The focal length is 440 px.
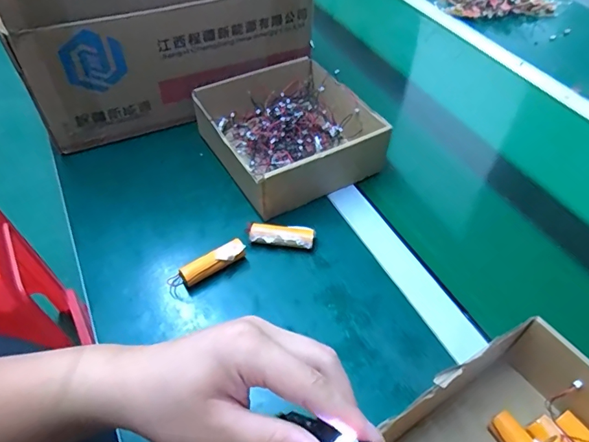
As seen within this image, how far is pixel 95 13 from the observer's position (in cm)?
48.6

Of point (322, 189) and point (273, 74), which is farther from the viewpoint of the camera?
point (273, 74)

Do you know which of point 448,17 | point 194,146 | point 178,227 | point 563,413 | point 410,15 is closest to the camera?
point 563,413

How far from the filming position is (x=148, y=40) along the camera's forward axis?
1.761 feet

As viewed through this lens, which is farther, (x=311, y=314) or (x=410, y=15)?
(x=410, y=15)

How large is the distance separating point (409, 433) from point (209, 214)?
1.036 feet

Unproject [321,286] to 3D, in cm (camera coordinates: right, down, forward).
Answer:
(2.9, 6.9, 46.7)

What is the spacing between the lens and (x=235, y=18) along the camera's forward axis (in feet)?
1.864

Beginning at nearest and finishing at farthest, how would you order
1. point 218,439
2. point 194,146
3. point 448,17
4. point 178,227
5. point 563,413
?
point 218,439, point 563,413, point 178,227, point 194,146, point 448,17

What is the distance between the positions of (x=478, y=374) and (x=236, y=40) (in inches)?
19.23

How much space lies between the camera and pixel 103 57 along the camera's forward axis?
1.715 ft

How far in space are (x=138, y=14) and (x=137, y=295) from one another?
32.0 cm

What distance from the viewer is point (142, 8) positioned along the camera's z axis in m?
0.507

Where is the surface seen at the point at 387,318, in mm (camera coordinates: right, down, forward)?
(94, 98, 446)

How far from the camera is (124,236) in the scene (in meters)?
0.515

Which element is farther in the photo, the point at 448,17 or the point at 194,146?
the point at 448,17

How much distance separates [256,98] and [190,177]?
0.153m

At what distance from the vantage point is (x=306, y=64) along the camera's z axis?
654 mm

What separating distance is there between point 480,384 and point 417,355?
58 millimetres

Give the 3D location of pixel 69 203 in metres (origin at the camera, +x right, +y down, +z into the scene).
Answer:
(-0.277, -0.021, 0.545)

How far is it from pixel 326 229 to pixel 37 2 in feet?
1.283

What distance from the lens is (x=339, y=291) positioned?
467mm

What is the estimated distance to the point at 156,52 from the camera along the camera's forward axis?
1.814ft
